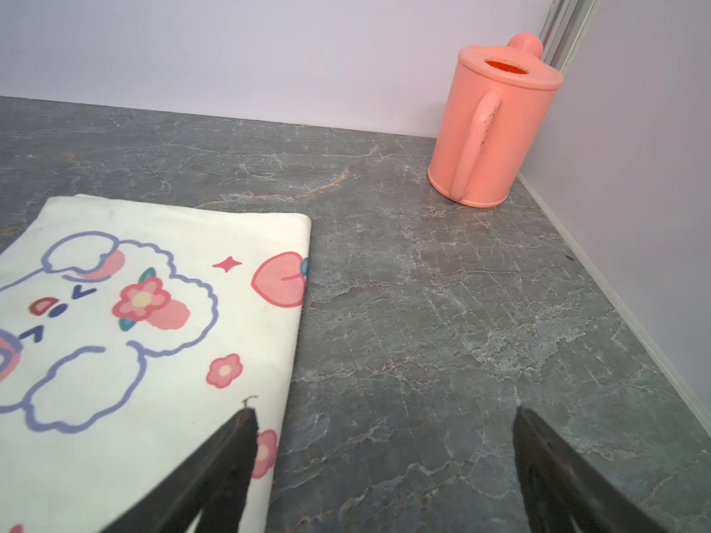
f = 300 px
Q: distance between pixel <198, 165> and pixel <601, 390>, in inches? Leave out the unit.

15.1

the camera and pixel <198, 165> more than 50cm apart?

no

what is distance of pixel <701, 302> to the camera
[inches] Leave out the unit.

8.7

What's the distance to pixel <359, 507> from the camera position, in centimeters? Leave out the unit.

14.0

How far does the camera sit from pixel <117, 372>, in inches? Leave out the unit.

6.8

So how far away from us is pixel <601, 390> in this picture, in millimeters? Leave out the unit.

182

